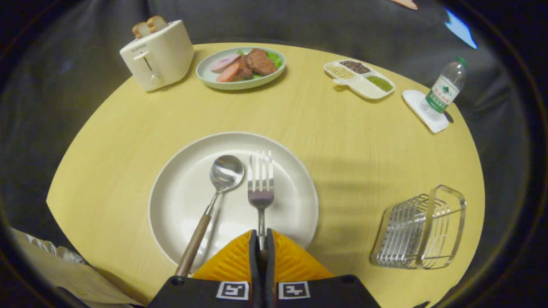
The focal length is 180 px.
[request] Tell me how far it is between point (357, 63) and point (178, 43). (in cm) Round it. Tell me briefly.
[reply] Point (178, 43) lies at a distance from point (357, 63) of about 48 centimetres.
[request] What's the camera's distance to point (178, 43), in cm? Round it. Tell me briefly.
[reply] Point (178, 43) lies at roughly 32 centimetres from the camera.
[request] Point (152, 122) vs point (326, 198): how much deeper into the scene is the first, in cm? Round it. Tell me briefly.
[reply] The additional distance from the camera to point (152, 122), beyond point (326, 198), is 8 centimetres.
